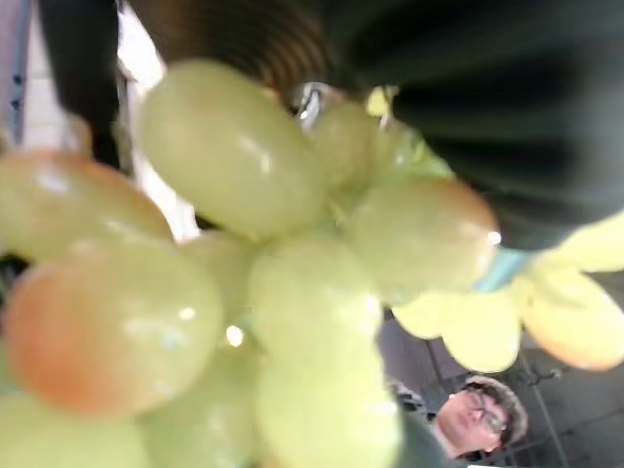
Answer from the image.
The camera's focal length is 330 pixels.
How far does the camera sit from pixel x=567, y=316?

Around 88 millimetres.

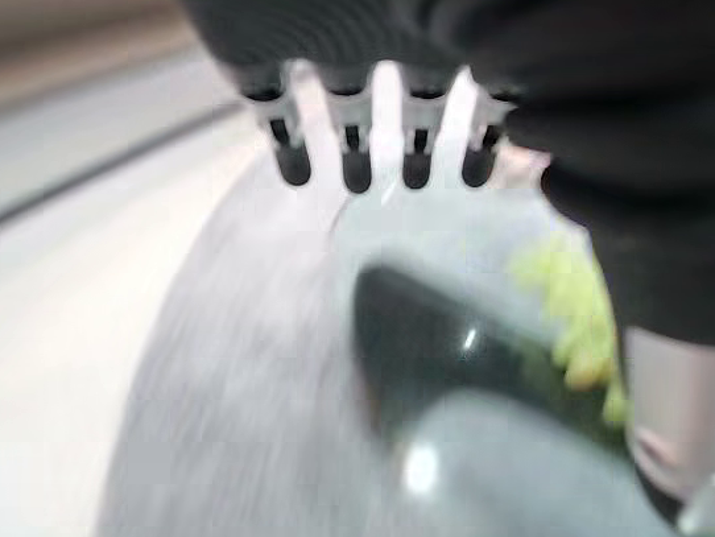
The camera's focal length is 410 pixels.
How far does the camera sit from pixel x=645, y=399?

Around 59 millimetres.

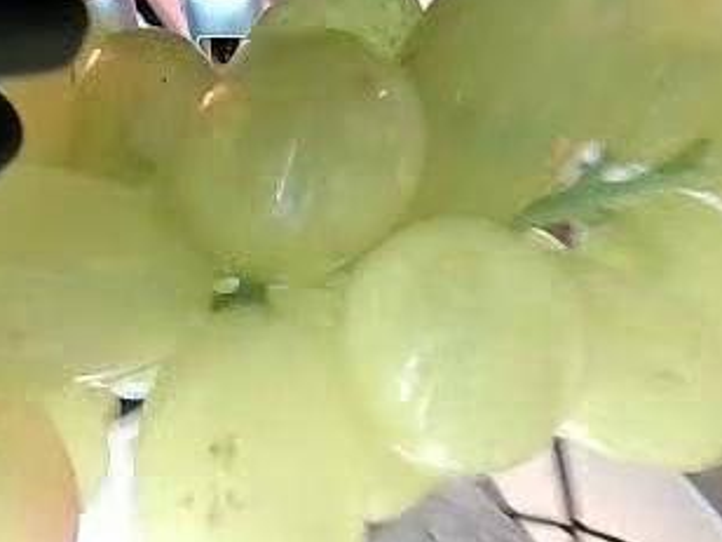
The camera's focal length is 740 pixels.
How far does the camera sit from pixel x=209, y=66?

Around 89 millimetres.

